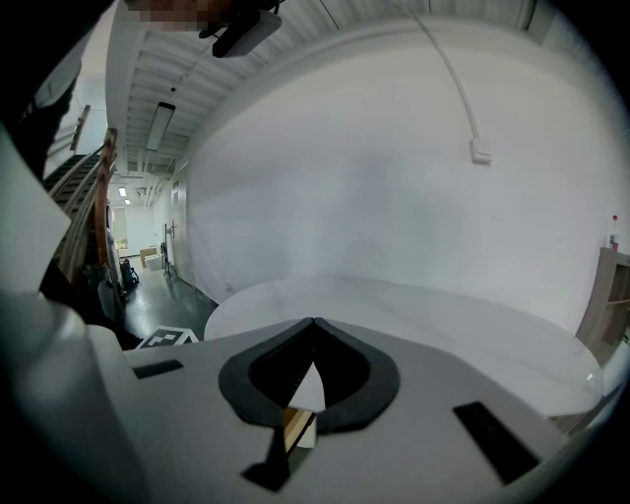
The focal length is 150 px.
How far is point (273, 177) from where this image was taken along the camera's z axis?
2.790 feet

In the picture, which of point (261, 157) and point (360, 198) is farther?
point (261, 157)

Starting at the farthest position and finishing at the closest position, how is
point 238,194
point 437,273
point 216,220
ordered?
1. point 216,220
2. point 238,194
3. point 437,273

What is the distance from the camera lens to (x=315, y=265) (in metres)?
0.786

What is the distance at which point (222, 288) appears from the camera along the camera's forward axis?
141.5 centimetres

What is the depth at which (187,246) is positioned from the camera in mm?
1873

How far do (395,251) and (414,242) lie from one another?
0.088m

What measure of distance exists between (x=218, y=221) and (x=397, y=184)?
147.6cm

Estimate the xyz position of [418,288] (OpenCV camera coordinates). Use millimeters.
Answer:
(432, 176, 549)

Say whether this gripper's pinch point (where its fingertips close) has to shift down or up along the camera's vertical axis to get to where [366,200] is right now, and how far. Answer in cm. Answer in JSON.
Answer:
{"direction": "up", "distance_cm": 25.7}

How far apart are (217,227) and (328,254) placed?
1.200m

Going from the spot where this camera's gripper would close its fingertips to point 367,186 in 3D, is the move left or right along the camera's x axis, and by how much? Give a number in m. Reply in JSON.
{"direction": "right", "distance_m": 0.224}

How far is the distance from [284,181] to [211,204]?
1.045m

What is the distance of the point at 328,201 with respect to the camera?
696mm

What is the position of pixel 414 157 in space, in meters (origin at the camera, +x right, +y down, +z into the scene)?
(0.390, -0.359, 0.478)

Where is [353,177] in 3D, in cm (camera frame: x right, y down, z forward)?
(16.4, -31.3, 61.8)

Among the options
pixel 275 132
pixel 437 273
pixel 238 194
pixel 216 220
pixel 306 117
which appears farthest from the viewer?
pixel 216 220

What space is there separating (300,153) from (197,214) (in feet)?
5.354

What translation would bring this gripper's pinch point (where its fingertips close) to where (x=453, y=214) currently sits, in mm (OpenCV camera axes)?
(525, -181, 336)

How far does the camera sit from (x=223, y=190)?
45.63 inches

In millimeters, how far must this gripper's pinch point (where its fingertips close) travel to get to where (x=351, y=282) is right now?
601

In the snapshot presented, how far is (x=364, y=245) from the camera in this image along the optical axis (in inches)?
25.26

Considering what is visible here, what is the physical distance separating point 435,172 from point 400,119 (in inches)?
11.00

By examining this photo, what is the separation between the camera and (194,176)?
154.4cm

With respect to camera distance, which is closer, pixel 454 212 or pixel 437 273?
pixel 454 212

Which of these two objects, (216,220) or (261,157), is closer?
(261,157)

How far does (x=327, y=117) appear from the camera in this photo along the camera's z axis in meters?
0.626
